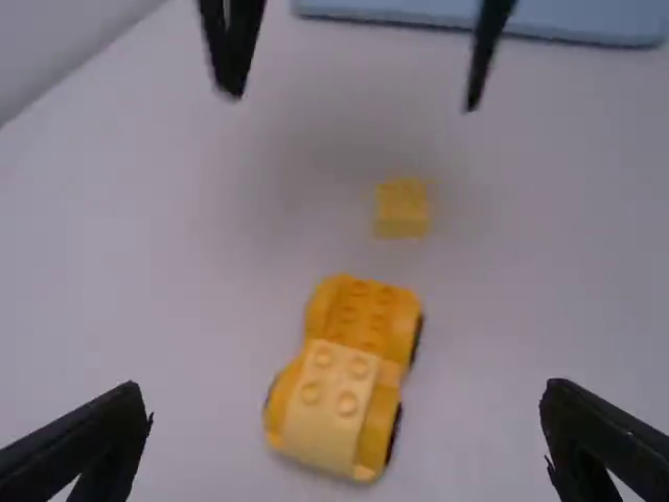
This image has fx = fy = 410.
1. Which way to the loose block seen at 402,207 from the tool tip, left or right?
right
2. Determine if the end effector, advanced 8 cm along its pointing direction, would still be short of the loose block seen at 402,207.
yep
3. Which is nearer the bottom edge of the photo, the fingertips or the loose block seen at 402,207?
the fingertips
